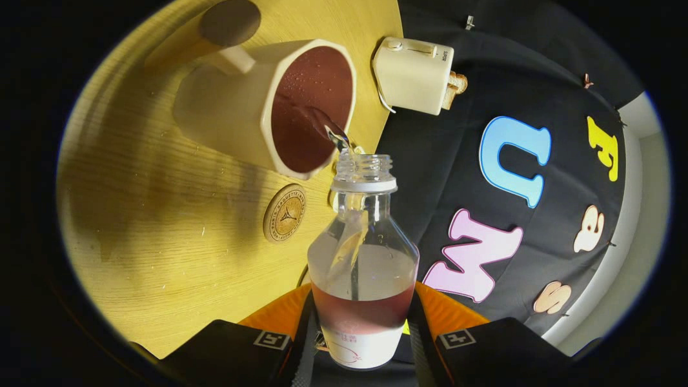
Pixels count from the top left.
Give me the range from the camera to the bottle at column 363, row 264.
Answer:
9.0 centimetres
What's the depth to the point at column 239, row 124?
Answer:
6.9 centimetres
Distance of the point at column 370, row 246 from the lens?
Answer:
9.3 centimetres
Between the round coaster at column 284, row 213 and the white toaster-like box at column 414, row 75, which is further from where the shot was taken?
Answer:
the white toaster-like box
